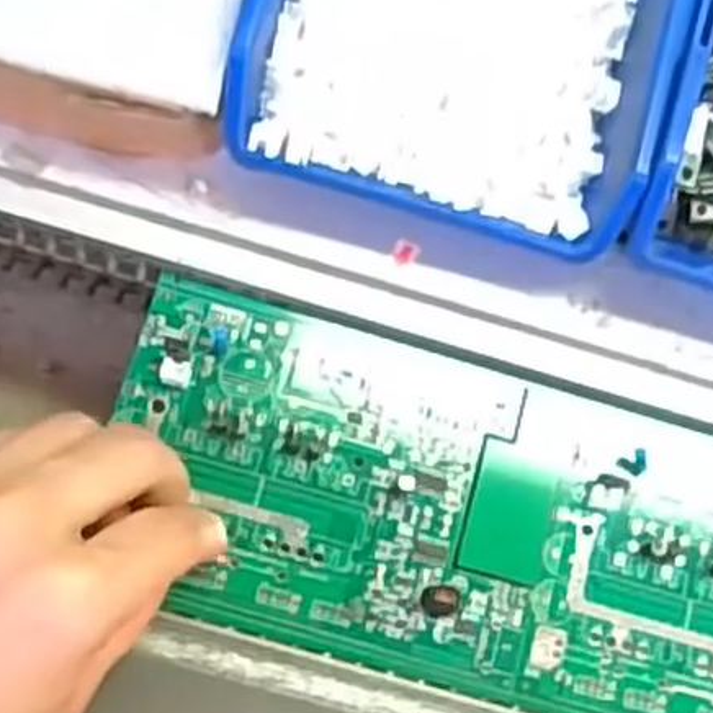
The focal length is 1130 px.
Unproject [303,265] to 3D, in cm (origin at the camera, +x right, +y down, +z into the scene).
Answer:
(-1.6, -2.7, 34.3)

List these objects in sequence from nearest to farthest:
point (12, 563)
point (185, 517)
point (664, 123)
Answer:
point (12, 563) → point (185, 517) → point (664, 123)

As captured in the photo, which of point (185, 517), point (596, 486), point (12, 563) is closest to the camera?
point (12, 563)

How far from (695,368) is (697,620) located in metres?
0.076

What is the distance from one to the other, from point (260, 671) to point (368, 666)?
0.031 metres

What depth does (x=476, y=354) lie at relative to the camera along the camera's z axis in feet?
1.139

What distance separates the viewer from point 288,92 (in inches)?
12.64

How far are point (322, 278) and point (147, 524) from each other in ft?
0.340

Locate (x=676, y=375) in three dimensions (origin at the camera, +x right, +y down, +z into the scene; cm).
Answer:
(9.8, 0.6, 34.3)

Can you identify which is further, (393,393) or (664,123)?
(393,393)

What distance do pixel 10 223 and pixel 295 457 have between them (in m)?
0.111

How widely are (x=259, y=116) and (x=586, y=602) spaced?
170 millimetres

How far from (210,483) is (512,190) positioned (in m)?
0.124

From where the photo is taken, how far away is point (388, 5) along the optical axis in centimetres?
33.0

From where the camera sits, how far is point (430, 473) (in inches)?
13.31

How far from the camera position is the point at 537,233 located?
32.7 centimetres

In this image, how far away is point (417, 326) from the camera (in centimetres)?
34.5

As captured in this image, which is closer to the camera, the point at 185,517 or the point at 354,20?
the point at 185,517

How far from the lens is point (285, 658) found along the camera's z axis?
316 millimetres

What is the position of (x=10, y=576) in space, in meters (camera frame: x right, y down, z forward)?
(-0.075, 0.048, 0.247)

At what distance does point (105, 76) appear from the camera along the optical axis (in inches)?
12.05

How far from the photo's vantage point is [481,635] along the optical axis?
327 mm

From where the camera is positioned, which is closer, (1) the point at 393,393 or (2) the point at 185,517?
(2) the point at 185,517
